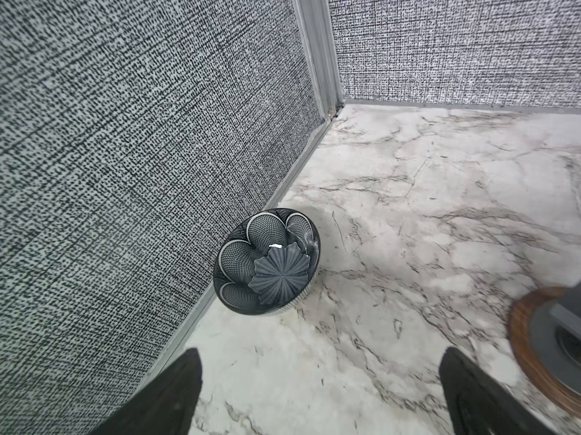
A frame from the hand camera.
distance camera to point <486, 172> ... 282 mm
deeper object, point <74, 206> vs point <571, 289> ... point <74, 206>
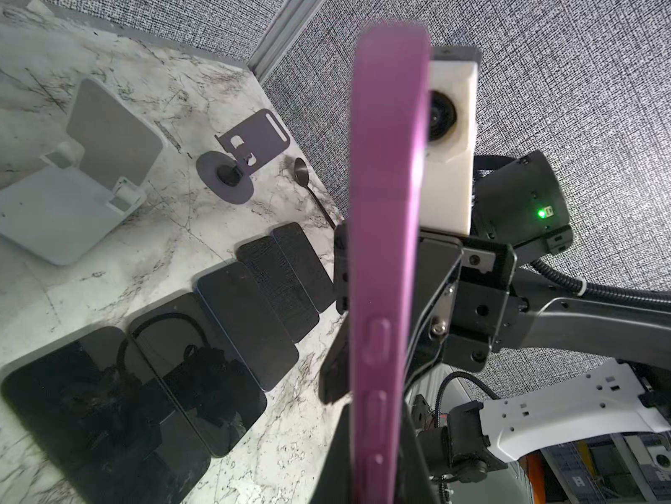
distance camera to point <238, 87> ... 577 mm
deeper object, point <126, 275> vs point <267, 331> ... point <267, 331>
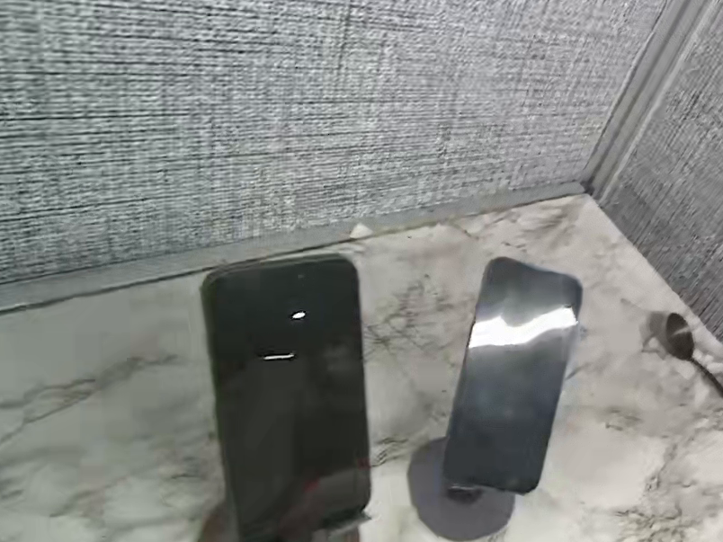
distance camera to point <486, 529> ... 441 mm
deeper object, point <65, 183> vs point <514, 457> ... point <65, 183>
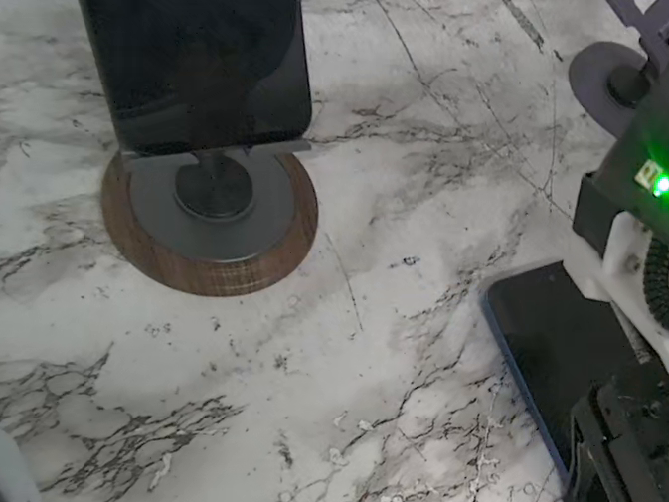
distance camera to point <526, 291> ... 345 mm
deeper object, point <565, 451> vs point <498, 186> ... point <498, 186>
